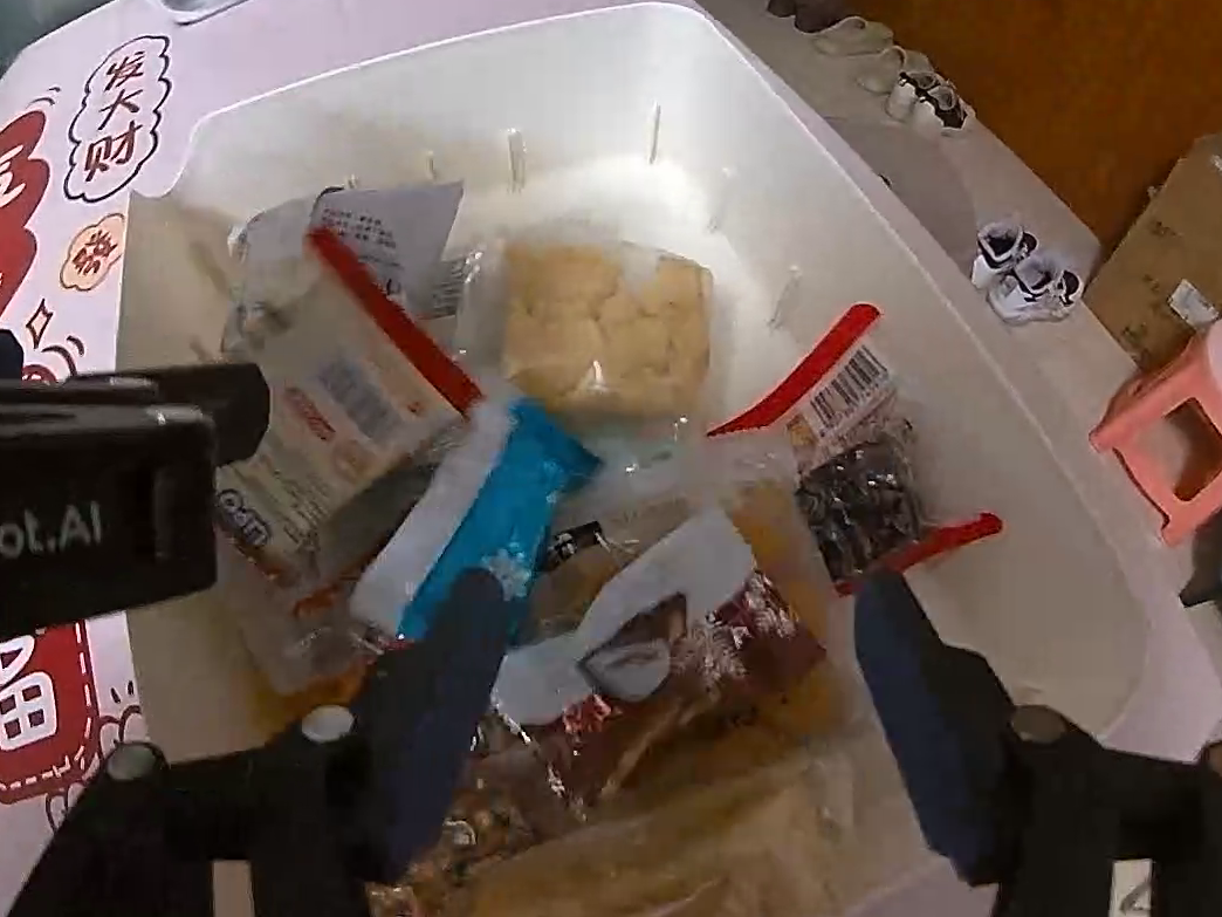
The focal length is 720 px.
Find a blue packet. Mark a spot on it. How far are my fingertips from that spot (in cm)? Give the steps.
Where the fingertips would meet: pixel (685, 591), depth: about 12.9 cm
Blue packet: pixel (498, 490), depth: about 18.7 cm
Ahead = object depth - fingertip depth = 18.7 - 12.9 = 5.8 cm
Right of the fingertips: about -5.0 cm
Down from the fingertips: about -1.1 cm
Distance = sqrt(ahead^2 + right^2 + down^2) = sqrt(5.8^2 + (-5.0)^2 + (-1.1)^2) = 7.7 cm
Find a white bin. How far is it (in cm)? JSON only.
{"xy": [633, 120], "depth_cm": 32.4}
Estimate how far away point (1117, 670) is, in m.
0.158
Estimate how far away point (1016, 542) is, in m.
0.200
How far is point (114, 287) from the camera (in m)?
0.281
